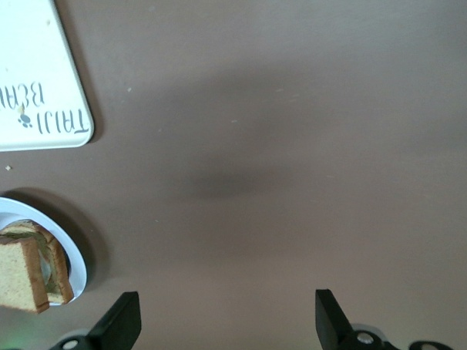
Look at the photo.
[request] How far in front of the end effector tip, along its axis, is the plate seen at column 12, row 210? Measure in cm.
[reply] 28.0
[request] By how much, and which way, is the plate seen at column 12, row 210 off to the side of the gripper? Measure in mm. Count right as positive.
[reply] -337
